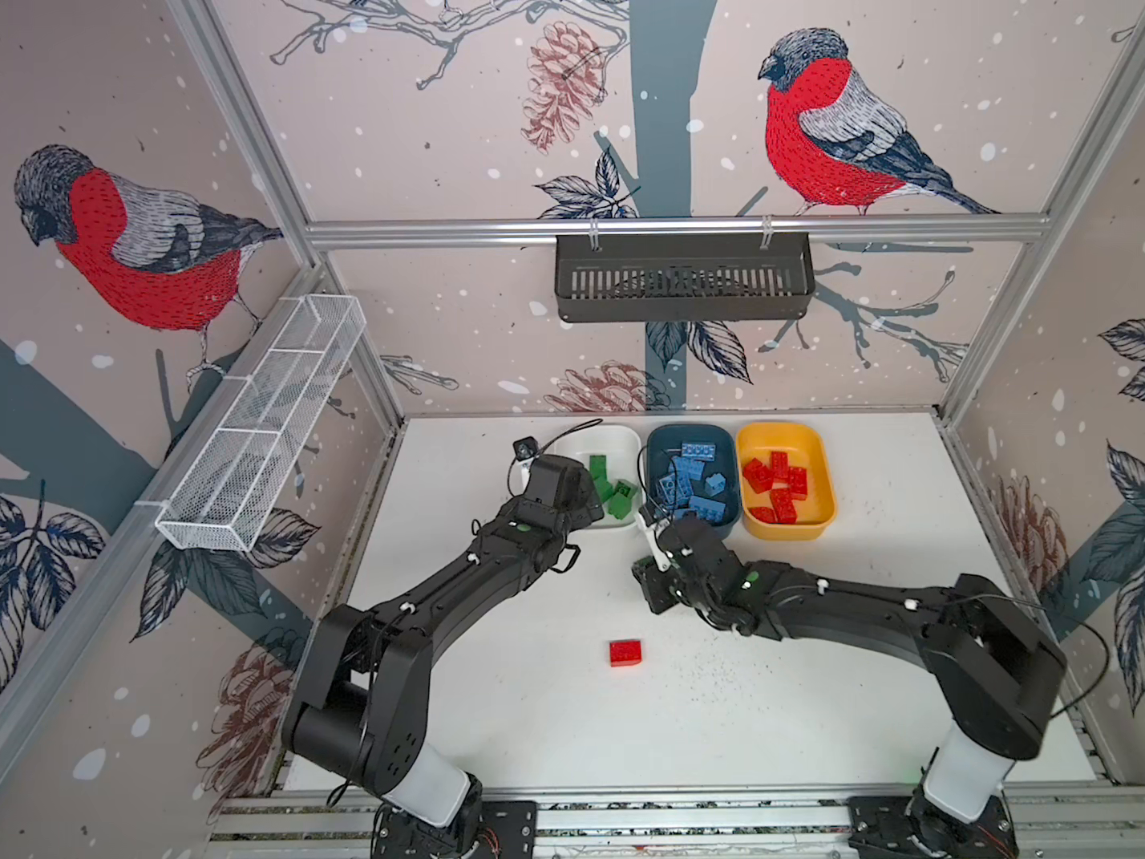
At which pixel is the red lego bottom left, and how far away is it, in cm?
(624, 653), 89.3 cm
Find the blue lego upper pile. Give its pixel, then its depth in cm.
(707, 452), 115.0 cm
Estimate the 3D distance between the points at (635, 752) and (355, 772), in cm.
46.6
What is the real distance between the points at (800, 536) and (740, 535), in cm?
10.7
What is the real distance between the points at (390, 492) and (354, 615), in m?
0.696
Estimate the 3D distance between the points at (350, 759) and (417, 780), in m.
0.132
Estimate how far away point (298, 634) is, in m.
0.947
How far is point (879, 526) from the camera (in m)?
1.055
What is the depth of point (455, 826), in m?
0.643
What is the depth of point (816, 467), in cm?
110.6
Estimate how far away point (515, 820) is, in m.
0.754
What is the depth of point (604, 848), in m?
0.737
